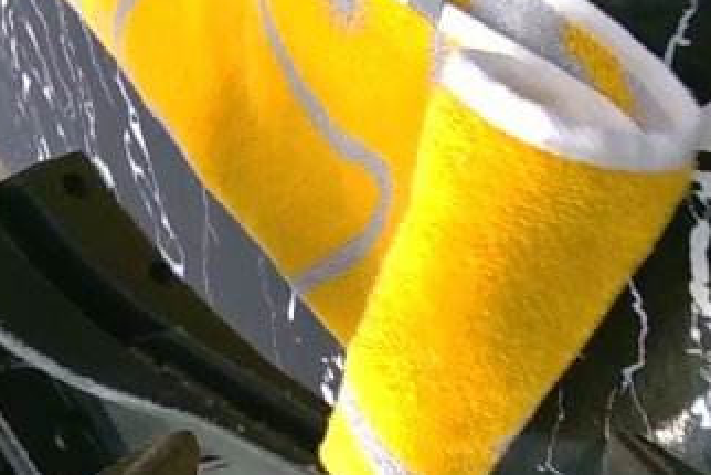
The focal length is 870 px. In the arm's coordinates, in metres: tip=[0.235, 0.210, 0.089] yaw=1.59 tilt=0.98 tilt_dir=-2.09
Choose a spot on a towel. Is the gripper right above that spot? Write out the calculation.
Towel: pixel (455, 184)
Spot straight below the gripper: (574, 377)
Offset right in the image ≈ -0.012 m
Offset up in the image ≈ 0.040 m
Image right, in the arm's axes = (cos(yaw), sin(yaw)) = (cos(1.59), sin(1.59)) = (-0.019, 1.000)
Image up, in the arm's axes = (-sin(yaw), cos(yaw)) = (-1.000, -0.019)
Move = offset right * image right + offset up * image up = -0.012 * (-0.019, 1.000) + 0.040 * (-1.000, -0.019) = (-0.040, -0.013) m
New position = tip + move = (0.235, 0.210) + (-0.040, -0.013) = (0.195, 0.197) m
Length of the move = sqrt((-0.040)^2 + (-0.013)^2) = 0.042 m
Lined up (within 0.02 m)? 0.042 >= 0.02, so no
